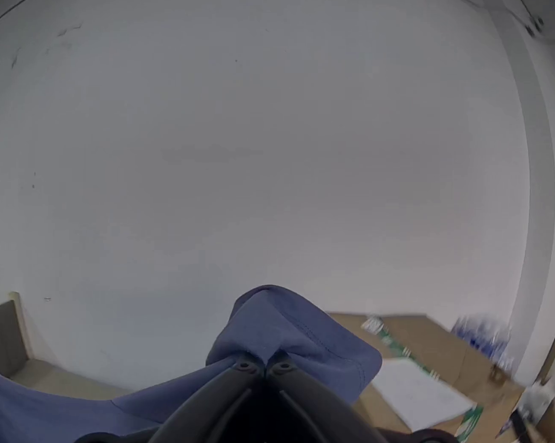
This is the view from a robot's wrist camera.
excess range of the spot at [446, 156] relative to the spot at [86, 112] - 15 cm
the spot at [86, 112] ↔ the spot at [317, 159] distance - 102 cm
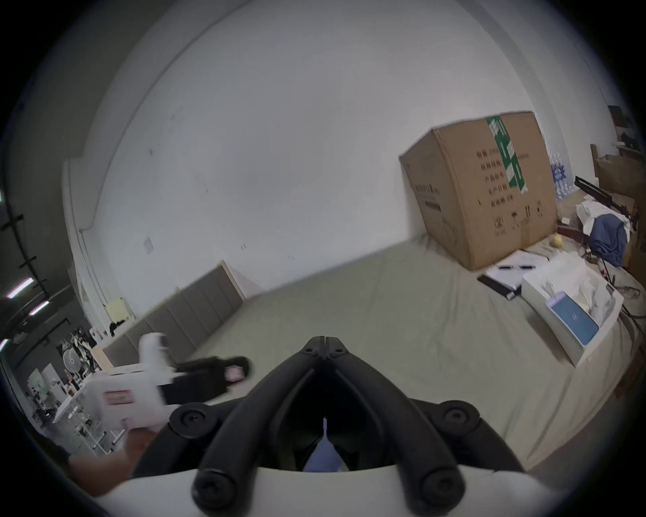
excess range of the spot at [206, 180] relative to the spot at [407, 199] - 21 cm
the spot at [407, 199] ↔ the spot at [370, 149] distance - 38 cm
